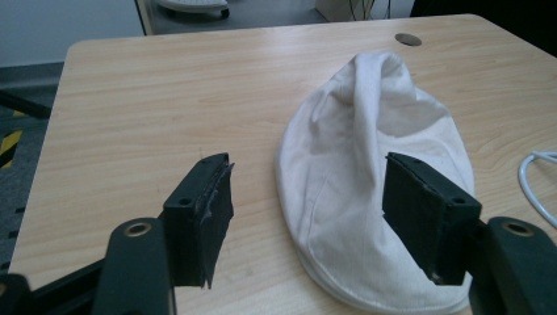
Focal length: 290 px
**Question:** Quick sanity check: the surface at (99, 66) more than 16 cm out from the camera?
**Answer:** yes

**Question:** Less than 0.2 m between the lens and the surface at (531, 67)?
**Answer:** no

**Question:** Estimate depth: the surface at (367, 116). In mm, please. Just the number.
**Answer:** 209

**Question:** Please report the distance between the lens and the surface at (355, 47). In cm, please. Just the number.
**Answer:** 48.2

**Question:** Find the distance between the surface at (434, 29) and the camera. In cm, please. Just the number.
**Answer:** 56.4

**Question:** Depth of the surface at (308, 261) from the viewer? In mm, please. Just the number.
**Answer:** 213

